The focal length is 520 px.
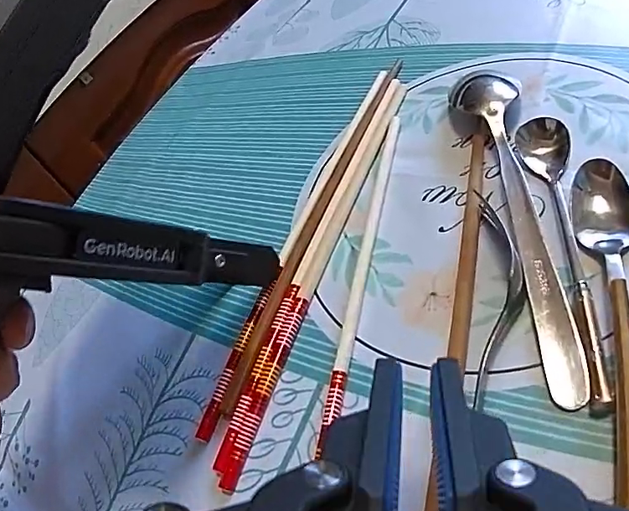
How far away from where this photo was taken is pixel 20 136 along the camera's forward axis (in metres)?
0.13

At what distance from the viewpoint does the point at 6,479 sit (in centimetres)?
25.4

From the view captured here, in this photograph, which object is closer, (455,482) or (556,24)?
(455,482)

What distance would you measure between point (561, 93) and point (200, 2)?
0.47 metres

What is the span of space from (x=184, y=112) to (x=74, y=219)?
306 millimetres

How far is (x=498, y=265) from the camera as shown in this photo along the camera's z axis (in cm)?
19.5

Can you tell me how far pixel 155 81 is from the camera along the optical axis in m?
0.54

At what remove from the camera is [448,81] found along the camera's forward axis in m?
0.28

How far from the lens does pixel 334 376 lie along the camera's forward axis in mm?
197

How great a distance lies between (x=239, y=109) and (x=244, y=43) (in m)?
0.12

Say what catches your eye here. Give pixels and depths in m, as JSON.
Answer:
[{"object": "fork", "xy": [512, 301], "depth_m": 0.181}, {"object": "wood-handled spoon", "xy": [471, 199], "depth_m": 0.215}, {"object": "spoons", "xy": [580, 199], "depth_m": 0.183}]

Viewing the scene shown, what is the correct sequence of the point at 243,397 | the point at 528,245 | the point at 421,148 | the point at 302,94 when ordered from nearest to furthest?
the point at 528,245 → the point at 243,397 → the point at 421,148 → the point at 302,94

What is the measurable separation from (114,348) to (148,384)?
0.138 feet

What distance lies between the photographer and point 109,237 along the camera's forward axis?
5.31 inches

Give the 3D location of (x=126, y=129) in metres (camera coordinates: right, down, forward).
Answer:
(-0.210, -0.134, 0.526)

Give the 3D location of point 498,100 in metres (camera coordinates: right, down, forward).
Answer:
(0.089, -0.077, 0.233)

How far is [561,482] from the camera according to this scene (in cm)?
7.0

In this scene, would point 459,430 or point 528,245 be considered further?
point 528,245
